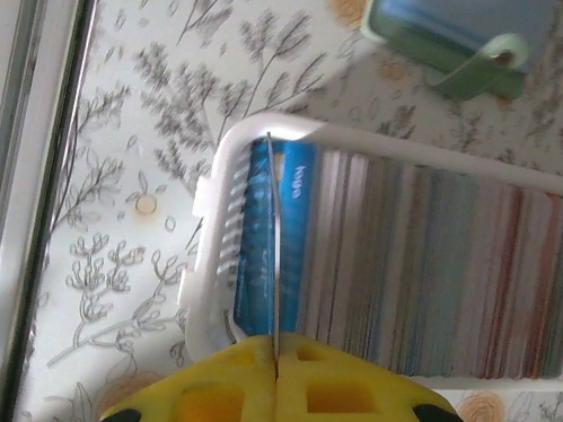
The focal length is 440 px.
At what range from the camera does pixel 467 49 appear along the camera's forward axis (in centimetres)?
22.5

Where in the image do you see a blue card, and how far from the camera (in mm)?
[297, 225], 161 mm

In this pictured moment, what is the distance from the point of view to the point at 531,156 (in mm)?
262

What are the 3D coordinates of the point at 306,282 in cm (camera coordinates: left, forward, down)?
(-0.9, 16.1, 2.6)

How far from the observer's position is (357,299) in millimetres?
168

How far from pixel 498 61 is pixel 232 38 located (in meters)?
0.12

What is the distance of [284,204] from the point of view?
16.5 centimetres

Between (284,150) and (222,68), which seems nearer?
(284,150)

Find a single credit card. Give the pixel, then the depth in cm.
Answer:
[266, 236], 18.0 cm

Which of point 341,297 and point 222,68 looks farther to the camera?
point 222,68

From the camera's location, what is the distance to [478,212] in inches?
7.18

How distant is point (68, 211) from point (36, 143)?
3.0 cm

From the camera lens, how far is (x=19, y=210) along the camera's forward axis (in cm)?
17.6

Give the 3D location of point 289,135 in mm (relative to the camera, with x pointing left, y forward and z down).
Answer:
(-3, 168, -29)

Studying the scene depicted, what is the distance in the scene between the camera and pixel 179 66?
0.19m

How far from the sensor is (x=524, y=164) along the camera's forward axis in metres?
0.26

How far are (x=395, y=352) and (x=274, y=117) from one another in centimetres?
10.3

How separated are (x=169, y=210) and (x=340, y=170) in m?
0.08
